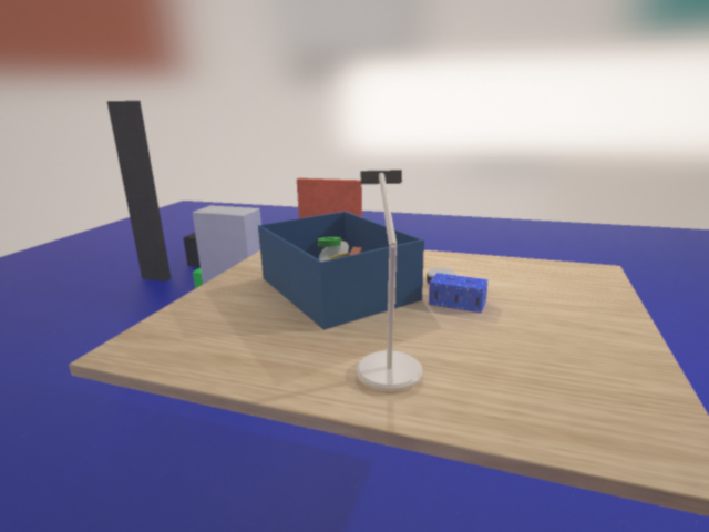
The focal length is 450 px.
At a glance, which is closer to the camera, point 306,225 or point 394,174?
point 394,174

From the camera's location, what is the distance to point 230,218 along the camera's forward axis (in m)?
2.525

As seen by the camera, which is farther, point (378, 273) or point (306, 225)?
point (306, 225)

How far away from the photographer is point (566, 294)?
1.233 metres

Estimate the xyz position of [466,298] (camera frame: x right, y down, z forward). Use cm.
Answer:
(28.3, 8.2, 113.9)

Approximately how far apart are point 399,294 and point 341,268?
0.198 metres

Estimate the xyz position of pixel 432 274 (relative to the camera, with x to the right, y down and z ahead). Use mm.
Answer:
(225, 24, 1300)

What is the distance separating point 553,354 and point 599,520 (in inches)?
41.03

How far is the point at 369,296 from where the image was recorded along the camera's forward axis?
43.91 inches

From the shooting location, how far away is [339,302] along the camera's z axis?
1.072m

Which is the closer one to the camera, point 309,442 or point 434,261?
point 434,261

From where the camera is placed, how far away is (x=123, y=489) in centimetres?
175.6

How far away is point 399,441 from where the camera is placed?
0.739 m

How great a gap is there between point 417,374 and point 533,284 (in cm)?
61.4

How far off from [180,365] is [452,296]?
662mm

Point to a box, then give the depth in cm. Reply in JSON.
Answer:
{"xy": [458, 292], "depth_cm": 114.3}

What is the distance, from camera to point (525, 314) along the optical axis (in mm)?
1126

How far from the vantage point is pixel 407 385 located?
0.835 meters
